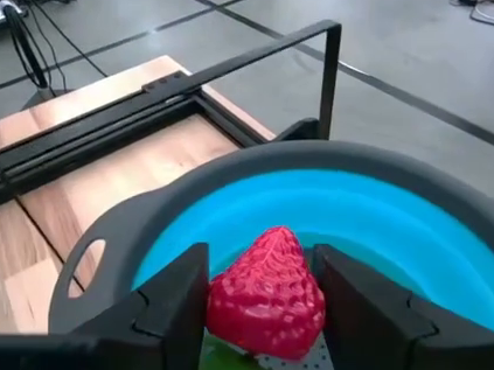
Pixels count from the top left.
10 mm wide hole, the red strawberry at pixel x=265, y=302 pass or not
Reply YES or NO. NO
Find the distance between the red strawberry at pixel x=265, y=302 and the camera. 87 mm
